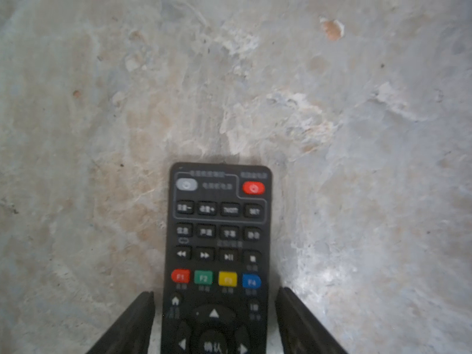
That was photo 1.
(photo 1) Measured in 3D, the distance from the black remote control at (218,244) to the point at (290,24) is 3.9 inches.
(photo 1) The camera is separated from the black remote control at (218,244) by 3.2 inches.
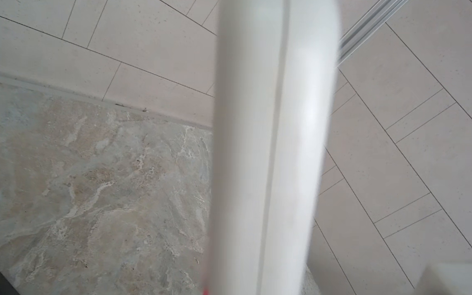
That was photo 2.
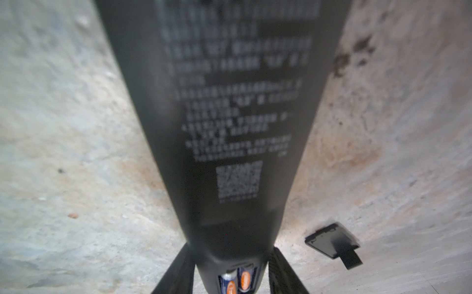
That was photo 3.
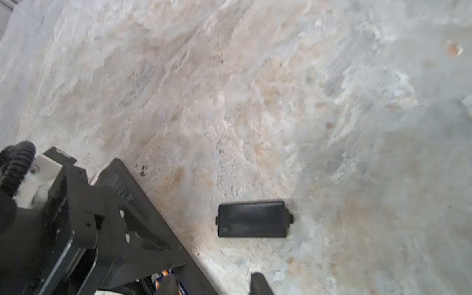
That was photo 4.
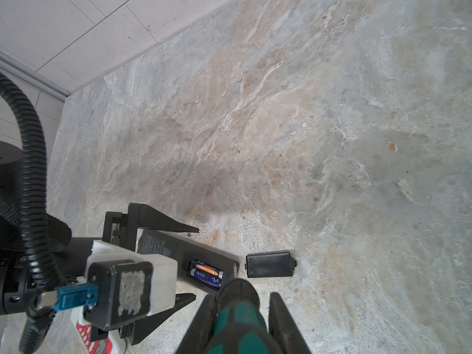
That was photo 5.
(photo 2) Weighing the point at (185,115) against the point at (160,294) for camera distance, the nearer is the point at (160,294).
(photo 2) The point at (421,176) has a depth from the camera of 24.3 inches.
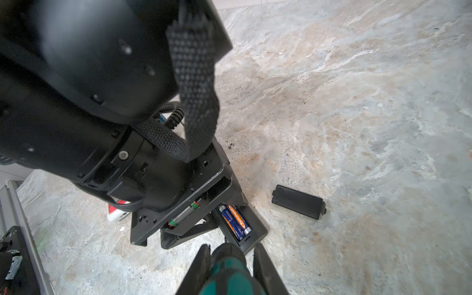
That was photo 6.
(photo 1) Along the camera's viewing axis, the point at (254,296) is 3.1 inches out.
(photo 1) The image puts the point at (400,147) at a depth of 4.0 inches.
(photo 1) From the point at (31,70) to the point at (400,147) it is 7.1 inches.
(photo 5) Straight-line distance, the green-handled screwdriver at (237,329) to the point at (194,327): 0.6 inches.
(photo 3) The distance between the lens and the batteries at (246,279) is 3.6 inches.
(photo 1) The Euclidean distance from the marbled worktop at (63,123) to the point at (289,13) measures 4.7 inches.
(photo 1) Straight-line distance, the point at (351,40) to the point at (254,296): 4.5 inches.
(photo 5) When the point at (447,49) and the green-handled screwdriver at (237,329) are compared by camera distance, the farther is the point at (447,49).
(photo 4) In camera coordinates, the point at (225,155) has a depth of 9.3 inches.
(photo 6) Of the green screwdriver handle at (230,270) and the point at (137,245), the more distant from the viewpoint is the point at (137,245).
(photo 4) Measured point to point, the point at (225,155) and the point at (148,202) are 3.2 inches apart.
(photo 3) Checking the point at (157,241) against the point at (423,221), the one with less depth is the point at (157,241).
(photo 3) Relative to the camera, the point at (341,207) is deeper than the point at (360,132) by 1.3 inches.
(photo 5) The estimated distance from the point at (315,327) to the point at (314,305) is 0.7 inches.
